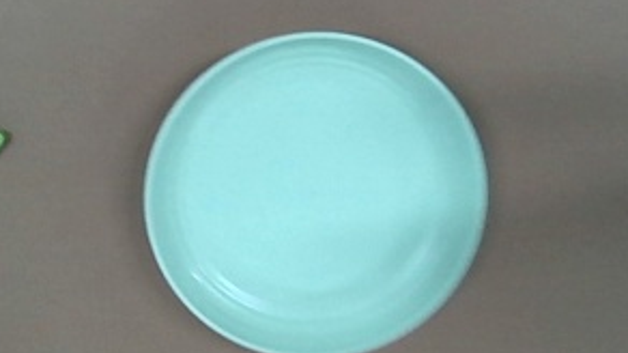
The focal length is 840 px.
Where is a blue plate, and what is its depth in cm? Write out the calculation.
Pixel: (315, 171)
Opposite edges: (145, 195), (487, 195)
Apparent size = 487 - 145 = 342 px
True size ≈ 19.9 cm
Distance = focal length × true size / apparent size = 840 × 19.9 / 342 = 48.9 cm
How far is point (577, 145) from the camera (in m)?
0.506
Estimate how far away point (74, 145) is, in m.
0.495
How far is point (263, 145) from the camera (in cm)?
49.4
